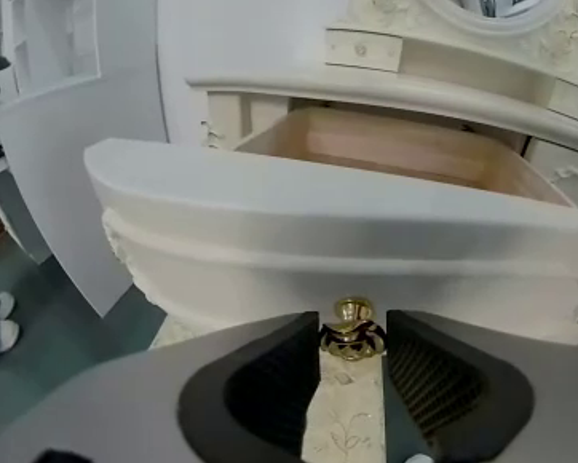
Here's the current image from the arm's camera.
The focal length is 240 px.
Query: Which is further off, the surface at (265, 130) or the surface at (336, 222)?
Result: The surface at (265, 130)
Query: Find the table. Give the pixel, then the depth in m.
Result: (384, 94), 0.22 m
